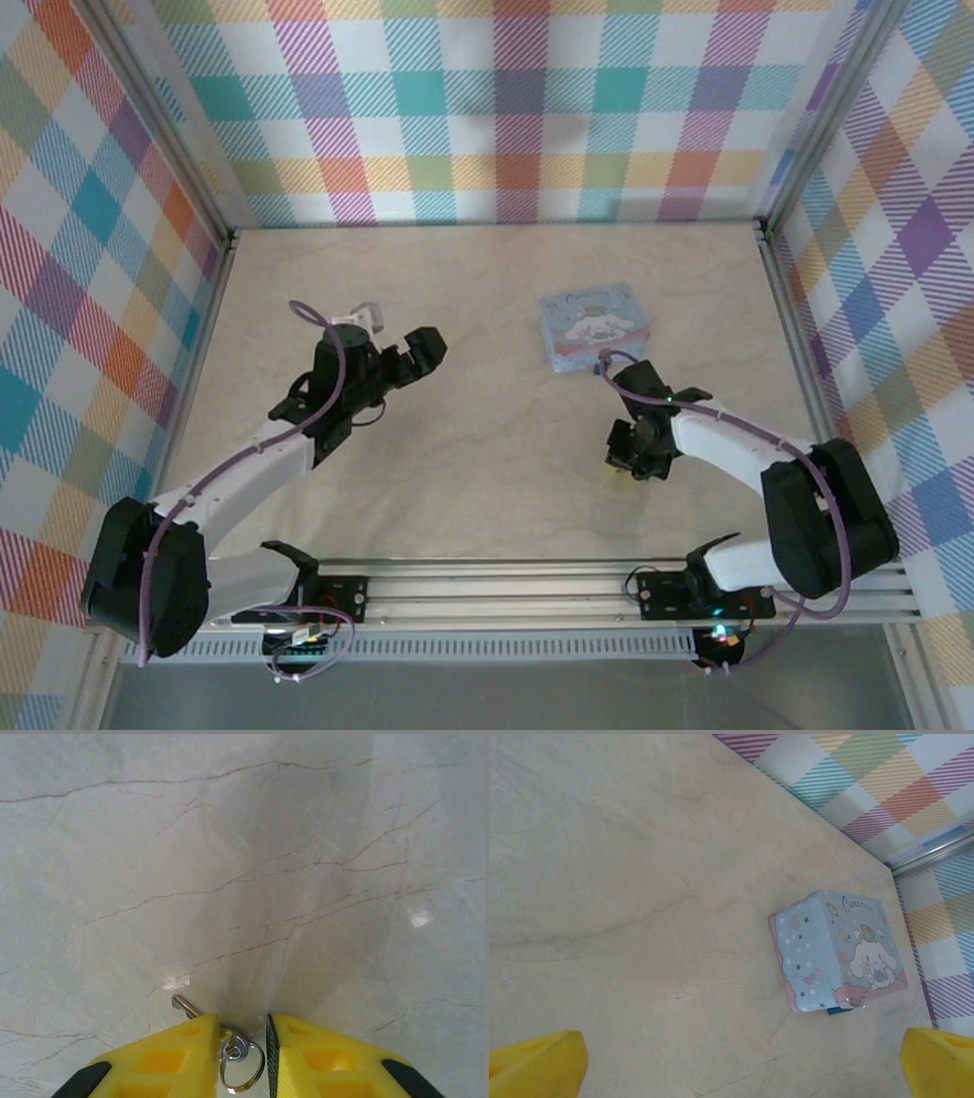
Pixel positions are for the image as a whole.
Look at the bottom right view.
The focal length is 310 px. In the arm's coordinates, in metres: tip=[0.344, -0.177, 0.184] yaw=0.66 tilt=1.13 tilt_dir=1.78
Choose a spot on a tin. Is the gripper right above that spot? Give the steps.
Tin: at (836, 951)
Where the gripper would land: (567, 1073)
Offset right in the picture ≈ 0.208 m
Offset up in the picture ≈ 0.118 m
Picture right, in the arm's axes = (cos(yaw), sin(yaw)) = (cos(0.66), sin(0.66)) = (0.790, 0.613)
Picture up, in the arm's axes = (-sin(yaw), cos(yaw)) = (-0.613, 0.790)
Move = offset right · picture right + offset up · picture up = 0.208 · (0.790, 0.613) + 0.118 · (-0.613, 0.790) = (0.092, 0.221) m
Goal = tip + move = (0.344, -0.177) + (0.092, 0.221) = (0.436, 0.044) m
Distance to move = √(0.092² + 0.221²) = 0.239 m
Lined up (within 0.02 m)? 0.239 ≥ 0.02, so no
